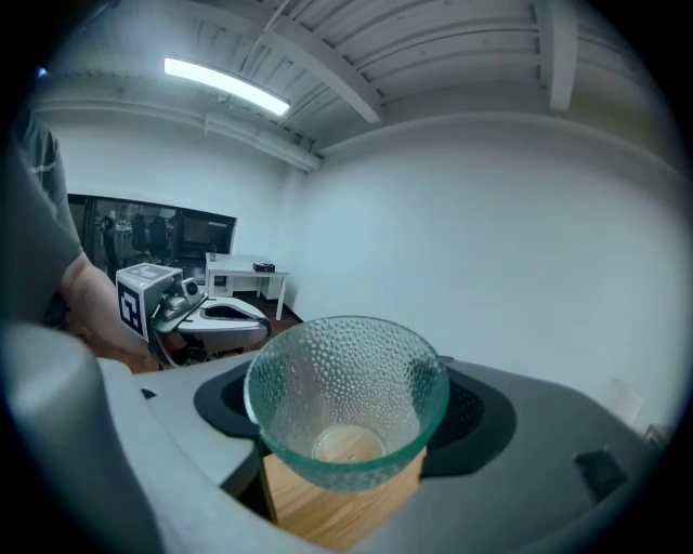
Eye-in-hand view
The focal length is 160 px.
### Estimate the camera's range to the spot at pixel (x=473, y=342). Measure in feet. Tell me briefly.
It's about 3.0 feet away.

### Tell me how far into the scene the spot at pixel (x=226, y=163) sits, measured from the camera. Measure in feet. Tell me briefly.
Maybe 6.2 feet.

### Which of the spot at pixel (x=495, y=225) and the spot at pixel (x=382, y=264) is the camera farther from? Tell me briefly.
The spot at pixel (x=382, y=264) is more distant.

### What distance separates the spot at pixel (x=429, y=182) from the camera, in feet? Tell me briefly.
Looks like 3.8 feet.

### From the camera's point of view, is the spot at pixel (x=374, y=304) or the spot at pixel (x=204, y=267) farther away? Tell me briefly.
The spot at pixel (x=204, y=267) is the more distant one.

### So how far is the spot at pixel (x=204, y=267) from the spot at pixel (x=473, y=342), in feet? Tell me briefly.
Estimated: 11.8 feet.

